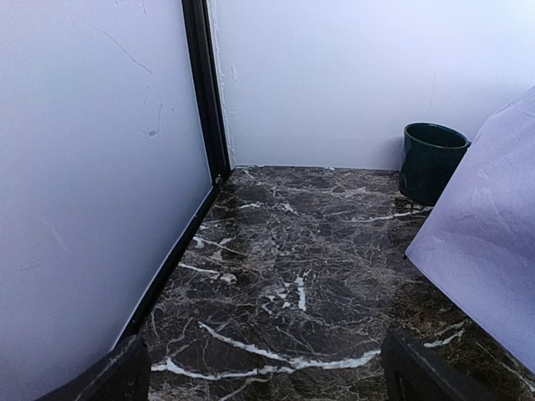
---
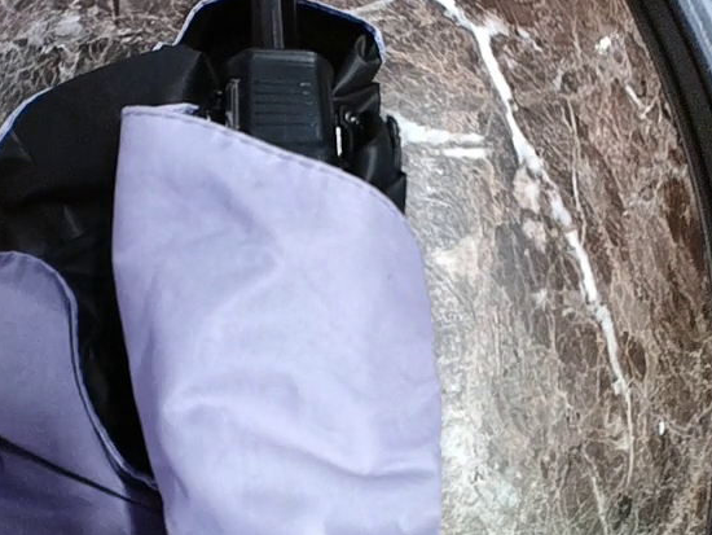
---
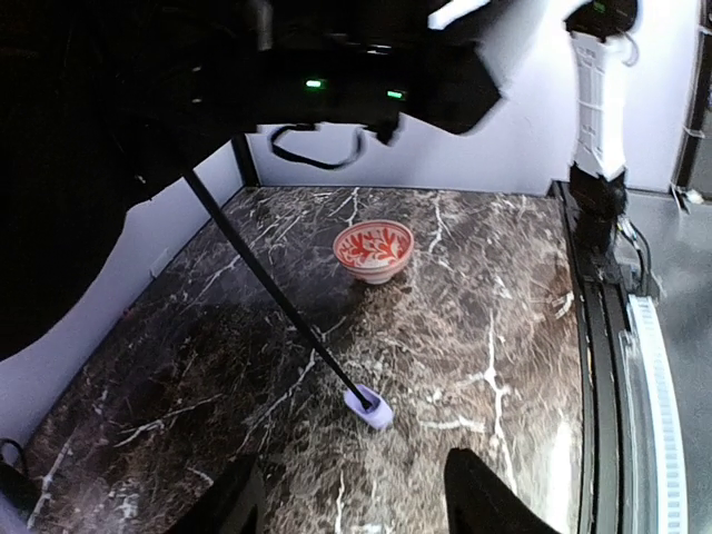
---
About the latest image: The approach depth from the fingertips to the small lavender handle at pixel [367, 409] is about 0.224 metres.
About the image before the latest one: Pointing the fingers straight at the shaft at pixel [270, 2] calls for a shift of 0.008 metres left and 0.107 metres up.
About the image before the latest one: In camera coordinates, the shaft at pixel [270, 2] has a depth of 0.076 metres.
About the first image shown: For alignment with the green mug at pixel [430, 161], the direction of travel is right.
